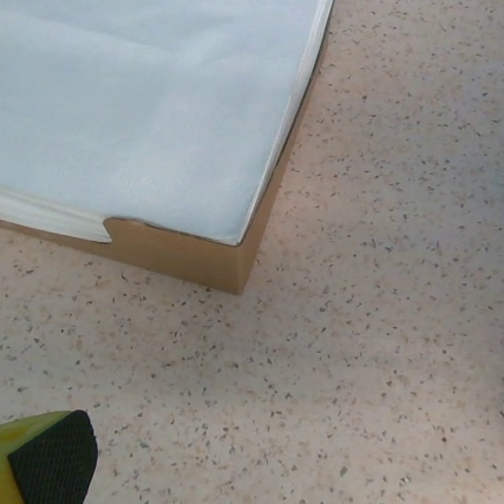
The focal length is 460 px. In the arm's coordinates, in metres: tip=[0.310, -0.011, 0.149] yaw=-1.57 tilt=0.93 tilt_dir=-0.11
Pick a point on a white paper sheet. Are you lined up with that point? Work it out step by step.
White paper sheet: pixel (90, 104)
Spot straight below the gripper: (273, 468)
Error right in the image: about -0.097 m
Error up in the image: about 0.155 m
Image right, in the arm's axes = (cos(yaw), sin(yaw)) = (cos(-1.57), sin(-1.57)) = (0.001, -1.000)
Image up, in the arm's axes = (-sin(yaw), cos(yaw)) = (1.000, 0.001)
Move = error right * image right + error up * image up = -0.097 * (0.001, -1.000) + 0.155 * (1.000, 0.001) = (0.155, 0.097) m
Target = tip + move = (0.310, -0.011) + (0.155, 0.097) = (0.465, 0.086) m
Length of the move = sqrt(0.155^2 + 0.097^2) = 0.183 m
Lined up (within 0.02 m)? 0.183 >= 0.02, so no
